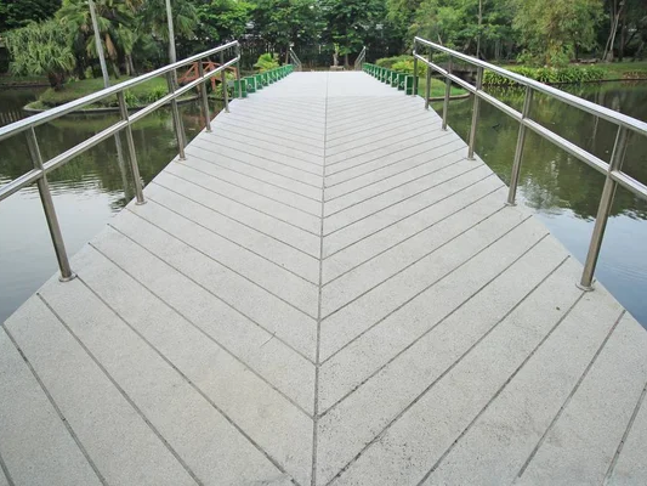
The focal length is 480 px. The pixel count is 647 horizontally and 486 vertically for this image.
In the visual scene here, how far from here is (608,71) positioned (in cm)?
2866

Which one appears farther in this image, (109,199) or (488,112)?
(488,112)

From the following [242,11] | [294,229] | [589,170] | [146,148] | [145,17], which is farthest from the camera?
[242,11]

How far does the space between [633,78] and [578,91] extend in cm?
787

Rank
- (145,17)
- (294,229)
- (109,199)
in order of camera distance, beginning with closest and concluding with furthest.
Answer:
(294,229) < (109,199) < (145,17)

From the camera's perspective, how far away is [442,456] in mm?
1498

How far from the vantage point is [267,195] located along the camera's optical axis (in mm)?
3604

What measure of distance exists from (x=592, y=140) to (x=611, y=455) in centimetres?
1327

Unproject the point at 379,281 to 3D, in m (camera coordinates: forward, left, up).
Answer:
(2.47, -0.29, -0.20)

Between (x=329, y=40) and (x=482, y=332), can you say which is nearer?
(x=482, y=332)

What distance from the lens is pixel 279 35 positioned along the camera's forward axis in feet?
106

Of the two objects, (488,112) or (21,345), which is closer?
(21,345)

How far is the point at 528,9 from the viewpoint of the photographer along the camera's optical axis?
25.8 m

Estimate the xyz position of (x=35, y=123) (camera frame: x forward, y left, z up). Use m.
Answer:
(2.23, 1.35, 0.56)

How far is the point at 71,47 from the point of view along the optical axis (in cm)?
2180

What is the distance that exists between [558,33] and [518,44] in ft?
13.7

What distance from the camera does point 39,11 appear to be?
94.6 feet

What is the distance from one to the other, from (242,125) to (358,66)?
1723cm

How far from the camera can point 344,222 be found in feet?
10.2

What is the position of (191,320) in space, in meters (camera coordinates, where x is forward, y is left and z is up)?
(2.20, 0.61, -0.36)

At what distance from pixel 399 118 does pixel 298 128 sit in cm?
129

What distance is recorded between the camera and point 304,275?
2513 millimetres

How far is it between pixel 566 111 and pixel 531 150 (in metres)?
6.95
